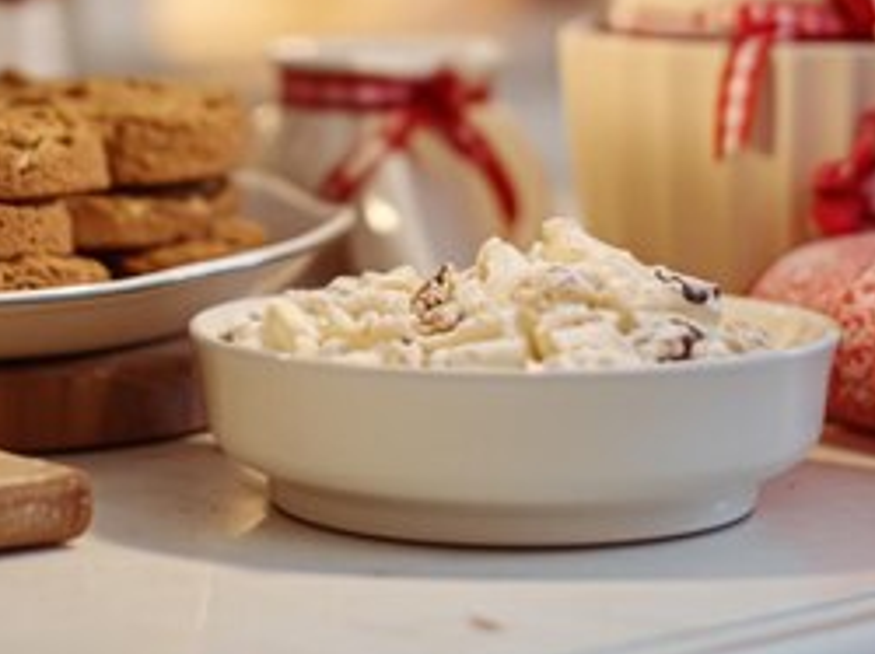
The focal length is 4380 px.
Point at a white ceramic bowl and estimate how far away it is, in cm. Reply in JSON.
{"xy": [519, 438], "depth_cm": 128.2}
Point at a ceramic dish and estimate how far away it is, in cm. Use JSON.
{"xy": [54, 306], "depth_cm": 142.0}
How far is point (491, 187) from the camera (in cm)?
170.3
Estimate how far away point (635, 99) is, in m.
1.605
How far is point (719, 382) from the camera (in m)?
1.292
